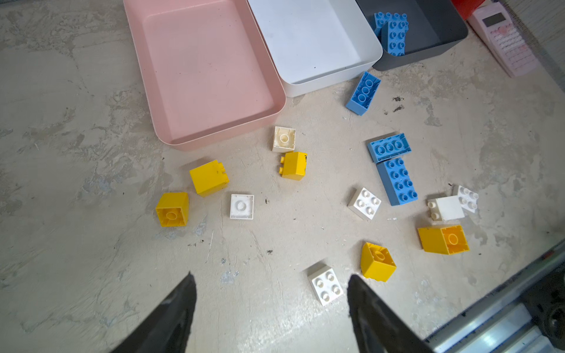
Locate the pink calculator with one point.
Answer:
(508,39)

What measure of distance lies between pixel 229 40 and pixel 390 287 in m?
0.448

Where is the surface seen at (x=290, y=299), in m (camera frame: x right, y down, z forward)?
(0.025, 0.161, 0.262)

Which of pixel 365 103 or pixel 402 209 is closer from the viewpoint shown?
pixel 402 209

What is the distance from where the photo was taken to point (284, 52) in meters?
0.356

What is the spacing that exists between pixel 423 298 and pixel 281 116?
1.063ft

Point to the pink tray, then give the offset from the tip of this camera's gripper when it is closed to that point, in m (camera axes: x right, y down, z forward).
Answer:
(199, 77), offset (-0.119, -0.195, 0.234)

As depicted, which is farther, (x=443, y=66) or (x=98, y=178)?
(x=443, y=66)

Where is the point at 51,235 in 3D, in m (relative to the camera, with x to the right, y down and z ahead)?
(-0.285, 0.079, 0.256)

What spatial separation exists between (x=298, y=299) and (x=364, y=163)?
0.703 feet

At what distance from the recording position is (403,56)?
1.083 ft

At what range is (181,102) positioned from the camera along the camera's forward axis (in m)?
0.314

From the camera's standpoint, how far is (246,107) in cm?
32.3

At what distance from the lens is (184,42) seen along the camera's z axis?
34.3cm

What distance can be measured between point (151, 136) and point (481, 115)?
57.7 centimetres

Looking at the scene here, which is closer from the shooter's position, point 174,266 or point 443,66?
point 174,266

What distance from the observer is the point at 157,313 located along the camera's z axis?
0.072m

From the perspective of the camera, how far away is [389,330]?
0.065 meters

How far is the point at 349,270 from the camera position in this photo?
27.8cm
